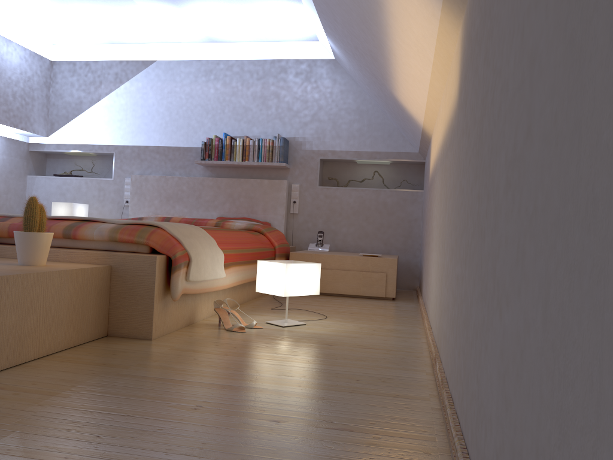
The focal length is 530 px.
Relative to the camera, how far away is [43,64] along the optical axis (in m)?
5.64

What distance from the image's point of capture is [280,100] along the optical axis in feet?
17.4

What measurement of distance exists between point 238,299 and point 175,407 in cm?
198

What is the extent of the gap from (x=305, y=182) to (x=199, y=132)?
4.02ft

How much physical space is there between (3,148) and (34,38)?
1.18 m

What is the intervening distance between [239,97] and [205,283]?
314 centimetres

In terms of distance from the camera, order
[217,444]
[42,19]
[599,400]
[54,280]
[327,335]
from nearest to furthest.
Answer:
[599,400] → [217,444] → [54,280] → [327,335] → [42,19]

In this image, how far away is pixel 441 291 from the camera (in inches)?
83.1

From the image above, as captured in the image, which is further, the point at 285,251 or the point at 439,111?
the point at 285,251

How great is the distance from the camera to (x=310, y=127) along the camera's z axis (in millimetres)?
5232

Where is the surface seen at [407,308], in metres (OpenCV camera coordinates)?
(0.70, 0.55, 3.70)

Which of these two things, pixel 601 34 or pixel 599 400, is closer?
pixel 599 400

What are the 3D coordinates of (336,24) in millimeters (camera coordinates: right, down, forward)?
(216, -1468, 3790)

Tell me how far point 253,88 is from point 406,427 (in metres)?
4.49

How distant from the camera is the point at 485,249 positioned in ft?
3.36

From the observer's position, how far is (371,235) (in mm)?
5107

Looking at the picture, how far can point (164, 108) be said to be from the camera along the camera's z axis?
5.52 meters

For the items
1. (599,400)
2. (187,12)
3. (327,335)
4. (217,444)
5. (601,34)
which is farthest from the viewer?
(187,12)

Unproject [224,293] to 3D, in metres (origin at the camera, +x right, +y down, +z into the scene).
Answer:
(-0.49, 0.37, 3.14)

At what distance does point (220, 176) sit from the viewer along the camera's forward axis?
17.7ft

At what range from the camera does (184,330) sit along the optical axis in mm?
2498

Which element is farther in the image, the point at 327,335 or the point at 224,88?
the point at 224,88

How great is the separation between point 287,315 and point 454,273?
4.52 feet
